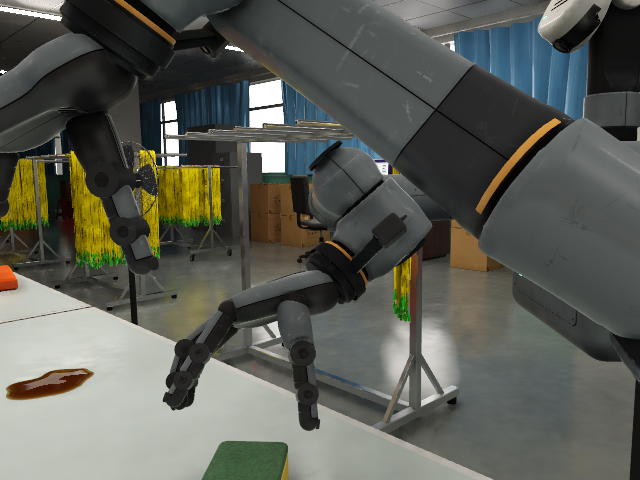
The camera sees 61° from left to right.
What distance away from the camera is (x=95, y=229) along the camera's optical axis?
3.982 meters

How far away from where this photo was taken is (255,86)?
32.393 ft

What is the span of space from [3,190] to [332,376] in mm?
2323

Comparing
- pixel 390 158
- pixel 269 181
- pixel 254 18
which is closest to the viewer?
pixel 390 158

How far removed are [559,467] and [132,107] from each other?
8885 millimetres

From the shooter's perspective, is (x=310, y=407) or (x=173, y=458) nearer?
(x=310, y=407)

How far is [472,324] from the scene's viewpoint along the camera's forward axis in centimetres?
361.6

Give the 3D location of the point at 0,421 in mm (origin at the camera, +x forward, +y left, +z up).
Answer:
(631, 370, -210)

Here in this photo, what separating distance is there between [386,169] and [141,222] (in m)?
6.525

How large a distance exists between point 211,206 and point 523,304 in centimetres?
583.2

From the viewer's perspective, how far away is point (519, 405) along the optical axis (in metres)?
2.379

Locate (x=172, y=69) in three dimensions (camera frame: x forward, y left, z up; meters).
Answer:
(8.957, 2.426, 2.804)

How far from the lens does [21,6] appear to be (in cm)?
546.7

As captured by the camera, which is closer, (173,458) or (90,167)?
(90,167)

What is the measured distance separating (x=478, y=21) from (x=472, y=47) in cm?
29.6

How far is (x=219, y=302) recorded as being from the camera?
4322 millimetres

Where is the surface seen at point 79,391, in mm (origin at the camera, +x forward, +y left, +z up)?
(714, 315, -199)

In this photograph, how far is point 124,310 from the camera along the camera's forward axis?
4115 mm

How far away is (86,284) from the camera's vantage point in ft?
16.714

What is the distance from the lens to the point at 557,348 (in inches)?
122.67

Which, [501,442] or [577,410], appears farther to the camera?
[577,410]

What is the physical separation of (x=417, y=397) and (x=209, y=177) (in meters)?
4.678

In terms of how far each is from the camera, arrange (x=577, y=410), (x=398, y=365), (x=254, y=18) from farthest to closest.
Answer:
(x=398, y=365) → (x=577, y=410) → (x=254, y=18)
